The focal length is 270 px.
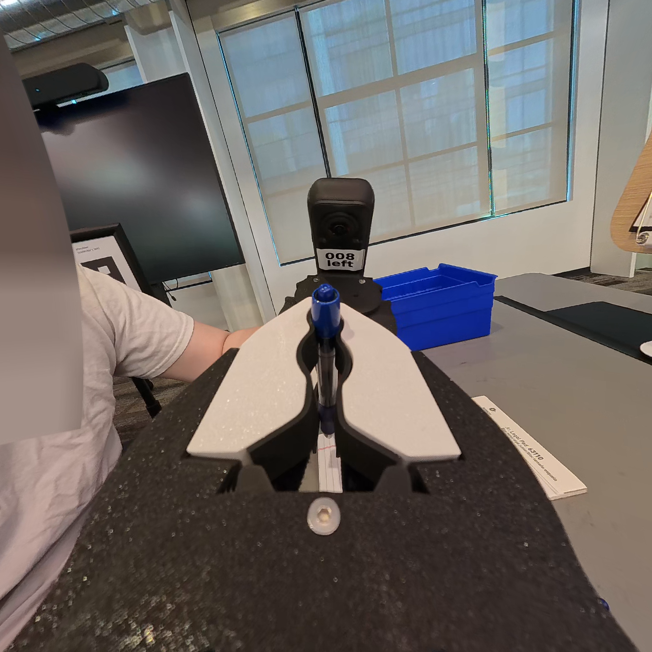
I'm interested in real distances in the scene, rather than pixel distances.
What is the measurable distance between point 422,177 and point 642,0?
1.783 m

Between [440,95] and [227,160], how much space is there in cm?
206.0

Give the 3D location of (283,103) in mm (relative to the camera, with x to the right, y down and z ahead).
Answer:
(-402, -2097, 2581)

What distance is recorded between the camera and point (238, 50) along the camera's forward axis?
2.454 m

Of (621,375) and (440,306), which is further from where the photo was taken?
(440,306)

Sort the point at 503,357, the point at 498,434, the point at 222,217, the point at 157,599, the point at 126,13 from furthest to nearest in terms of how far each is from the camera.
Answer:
the point at 126,13
the point at 222,217
the point at 503,357
the point at 498,434
the point at 157,599

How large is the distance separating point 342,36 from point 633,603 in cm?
351.9

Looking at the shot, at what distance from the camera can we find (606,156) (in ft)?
8.096

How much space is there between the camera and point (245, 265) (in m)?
2.782

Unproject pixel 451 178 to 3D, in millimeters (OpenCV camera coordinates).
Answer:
(1252, -1468, 2722)

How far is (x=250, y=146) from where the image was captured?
2.696 meters

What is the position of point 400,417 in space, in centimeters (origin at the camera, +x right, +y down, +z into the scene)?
(1.9, 2.4, 7.1)

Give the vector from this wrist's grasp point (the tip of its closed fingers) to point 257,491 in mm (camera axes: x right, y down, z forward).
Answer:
(-13, 43, -88)

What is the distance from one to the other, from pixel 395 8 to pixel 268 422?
11.835ft

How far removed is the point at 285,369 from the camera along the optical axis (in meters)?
0.085

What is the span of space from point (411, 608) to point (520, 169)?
359.6cm

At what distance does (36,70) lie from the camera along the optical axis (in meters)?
2.307

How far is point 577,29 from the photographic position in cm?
229.2

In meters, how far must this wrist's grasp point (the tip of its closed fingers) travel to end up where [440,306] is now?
0.347

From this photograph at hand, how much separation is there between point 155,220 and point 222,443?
1.911 meters

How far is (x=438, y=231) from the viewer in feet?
9.180

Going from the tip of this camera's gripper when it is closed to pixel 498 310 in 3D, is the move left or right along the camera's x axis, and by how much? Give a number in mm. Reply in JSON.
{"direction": "right", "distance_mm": 351}

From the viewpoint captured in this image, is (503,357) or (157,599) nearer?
(157,599)

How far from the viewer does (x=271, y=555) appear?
0.044 m

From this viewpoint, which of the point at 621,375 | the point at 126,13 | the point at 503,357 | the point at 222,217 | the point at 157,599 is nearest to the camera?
the point at 157,599

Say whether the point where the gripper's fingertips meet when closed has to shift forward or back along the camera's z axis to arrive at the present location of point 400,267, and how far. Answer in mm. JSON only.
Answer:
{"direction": "forward", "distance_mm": 2779}

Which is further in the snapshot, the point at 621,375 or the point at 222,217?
the point at 222,217
